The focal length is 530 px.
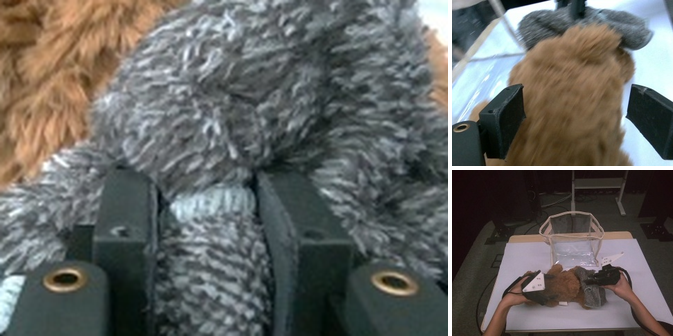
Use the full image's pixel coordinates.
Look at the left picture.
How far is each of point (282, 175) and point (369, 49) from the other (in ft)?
0.094

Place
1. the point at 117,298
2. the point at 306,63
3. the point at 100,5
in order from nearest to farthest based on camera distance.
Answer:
the point at 117,298 → the point at 306,63 → the point at 100,5

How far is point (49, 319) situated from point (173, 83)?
48mm

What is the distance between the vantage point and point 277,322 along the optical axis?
0.084m

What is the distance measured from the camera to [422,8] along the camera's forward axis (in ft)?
0.933

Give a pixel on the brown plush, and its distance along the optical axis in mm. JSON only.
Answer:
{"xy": [32, 1], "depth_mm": 152}

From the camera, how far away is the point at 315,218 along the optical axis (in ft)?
0.272

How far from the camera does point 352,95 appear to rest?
0.105 meters

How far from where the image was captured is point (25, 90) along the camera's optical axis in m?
0.154

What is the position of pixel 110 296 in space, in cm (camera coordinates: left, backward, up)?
(1.5, -6.8, -1.7)

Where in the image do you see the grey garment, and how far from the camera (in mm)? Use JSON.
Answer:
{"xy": [313, 73], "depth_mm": 100}

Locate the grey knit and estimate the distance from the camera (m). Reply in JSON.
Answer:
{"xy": [214, 277], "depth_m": 0.083}

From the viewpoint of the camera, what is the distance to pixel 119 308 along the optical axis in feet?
0.248

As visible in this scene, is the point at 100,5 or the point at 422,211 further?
the point at 100,5

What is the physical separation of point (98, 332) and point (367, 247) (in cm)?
5.6

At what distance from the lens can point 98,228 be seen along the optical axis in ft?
0.251

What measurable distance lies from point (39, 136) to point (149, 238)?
0.300ft

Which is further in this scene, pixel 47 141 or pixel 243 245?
pixel 47 141

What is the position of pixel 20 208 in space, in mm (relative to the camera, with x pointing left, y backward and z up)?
(39, -97, -8)

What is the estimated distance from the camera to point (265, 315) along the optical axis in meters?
0.086
